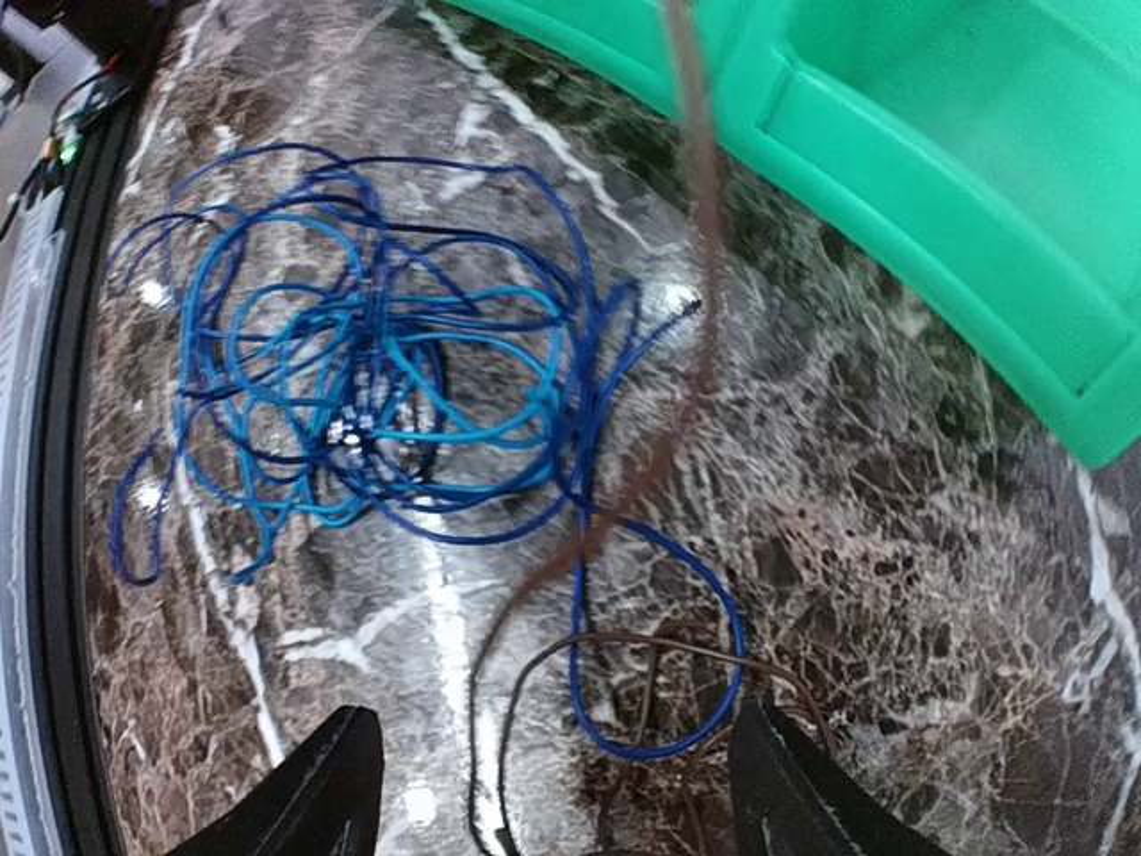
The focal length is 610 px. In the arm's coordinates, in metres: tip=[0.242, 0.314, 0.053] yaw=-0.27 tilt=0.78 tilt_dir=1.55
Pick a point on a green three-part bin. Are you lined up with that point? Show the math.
Green three-part bin: pixel (960, 134)
Where the gripper would land, going straight down: (601, 704)
Offset right in the picture ≈ 0.116 m
Offset up in the picture ≈ 0.145 m
Picture right, in the arm's axes = (cos(yaw), sin(yaw)) = (cos(-0.27), sin(-0.27)) = (0.964, -0.267)
Picture up, in the arm's axes = (-sin(yaw), cos(yaw)) = (0.267, 0.964)
Move = offset right * picture right + offset up * picture up = 0.116 * (0.964, -0.267) + 0.145 * (0.267, 0.964) = (0.151, 0.109) m
Goal = tip + move = (0.242, 0.314) + (0.151, 0.109) = (0.393, 0.423) m
Length of the move = sqrt(0.151^2 + 0.109^2) = 0.186 m
Lined up (within 0.02 m)? 0.186 >= 0.02, so no
